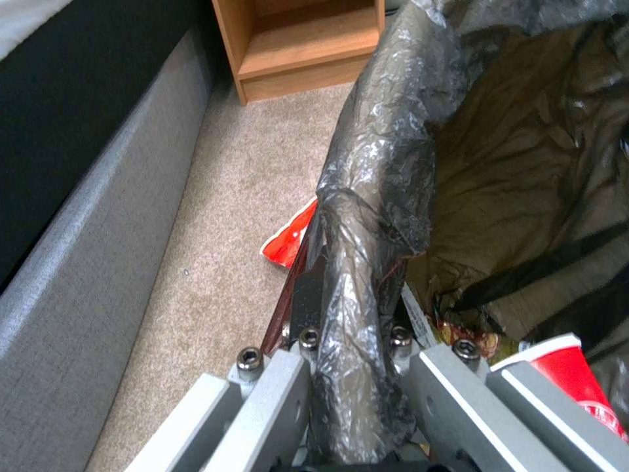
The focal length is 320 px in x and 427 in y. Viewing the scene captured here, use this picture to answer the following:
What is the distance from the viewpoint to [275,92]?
2.865 feet

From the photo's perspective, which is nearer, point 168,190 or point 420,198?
point 420,198

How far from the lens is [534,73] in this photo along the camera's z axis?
18.5 cm

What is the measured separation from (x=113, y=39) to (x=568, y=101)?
0.599 meters

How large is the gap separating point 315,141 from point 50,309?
1.748 feet

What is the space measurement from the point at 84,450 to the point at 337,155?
530mm

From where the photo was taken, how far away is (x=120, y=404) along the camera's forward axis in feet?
1.623

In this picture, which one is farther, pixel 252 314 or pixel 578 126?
pixel 252 314

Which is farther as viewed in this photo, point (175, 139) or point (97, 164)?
point (175, 139)

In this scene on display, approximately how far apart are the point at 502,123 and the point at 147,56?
0.589m

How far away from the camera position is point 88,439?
1.507ft

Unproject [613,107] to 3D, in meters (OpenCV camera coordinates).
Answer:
(0.172, -0.057, 0.180)

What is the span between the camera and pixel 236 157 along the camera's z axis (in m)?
0.759

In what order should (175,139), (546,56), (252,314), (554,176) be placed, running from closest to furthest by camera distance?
(546,56) < (554,176) < (252,314) < (175,139)

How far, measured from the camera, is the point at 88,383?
456 mm

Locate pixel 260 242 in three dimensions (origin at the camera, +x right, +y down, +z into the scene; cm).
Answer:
(-10.2, 0.6, 61.4)

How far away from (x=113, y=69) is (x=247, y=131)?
33.6 cm

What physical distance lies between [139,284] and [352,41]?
2.145 feet

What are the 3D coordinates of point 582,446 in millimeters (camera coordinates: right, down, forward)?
(56, 32, 66)

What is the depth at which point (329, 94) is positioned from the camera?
2.711ft

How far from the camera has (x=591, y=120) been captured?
0.630 feet

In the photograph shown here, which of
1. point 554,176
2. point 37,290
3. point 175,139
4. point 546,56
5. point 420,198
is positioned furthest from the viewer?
point 175,139

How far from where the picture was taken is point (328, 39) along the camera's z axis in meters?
0.852
